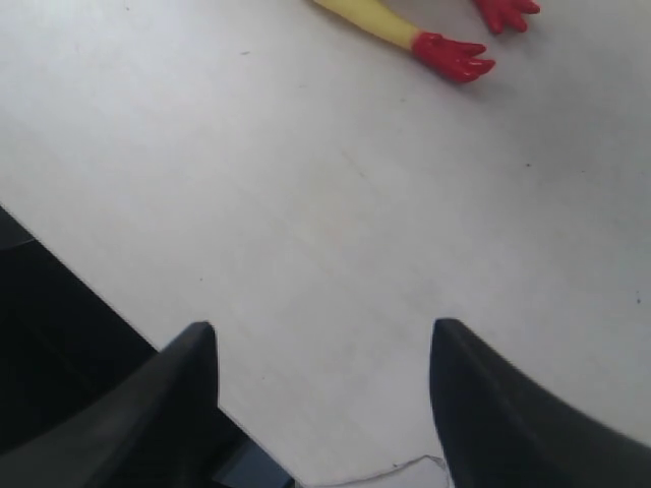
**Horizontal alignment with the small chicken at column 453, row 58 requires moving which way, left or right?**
Looks like right.

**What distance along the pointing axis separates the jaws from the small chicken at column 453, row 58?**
Around 19.9 centimeters to go.

